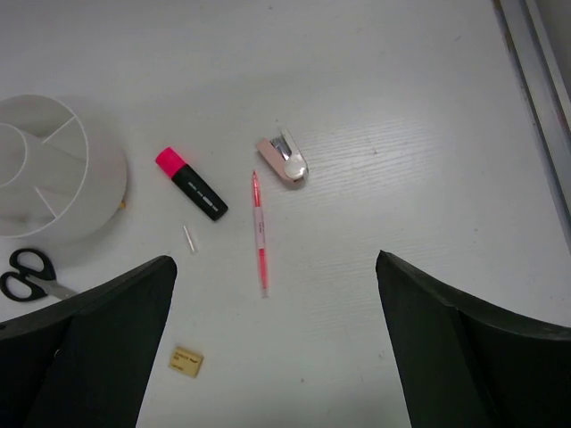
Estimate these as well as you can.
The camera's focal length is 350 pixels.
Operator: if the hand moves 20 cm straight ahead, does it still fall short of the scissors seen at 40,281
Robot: No.
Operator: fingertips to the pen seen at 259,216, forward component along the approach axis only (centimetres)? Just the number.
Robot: 18.2
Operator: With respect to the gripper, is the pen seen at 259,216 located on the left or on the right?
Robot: left
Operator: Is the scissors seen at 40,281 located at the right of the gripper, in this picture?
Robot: No.
